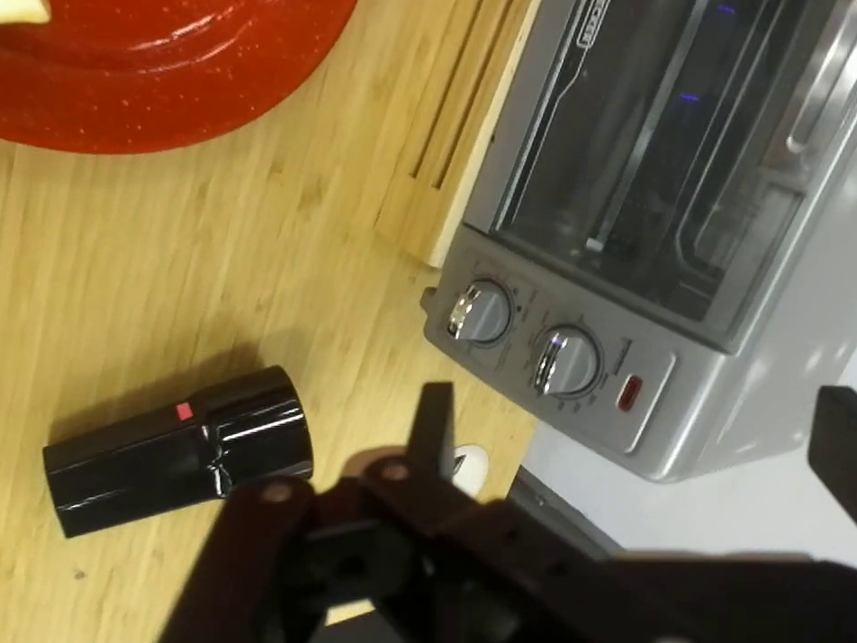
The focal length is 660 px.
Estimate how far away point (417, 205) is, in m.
0.425
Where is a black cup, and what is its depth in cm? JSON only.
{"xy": [178, 449], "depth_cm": 37.7}
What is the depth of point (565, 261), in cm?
37.0
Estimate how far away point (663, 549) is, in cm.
84.1
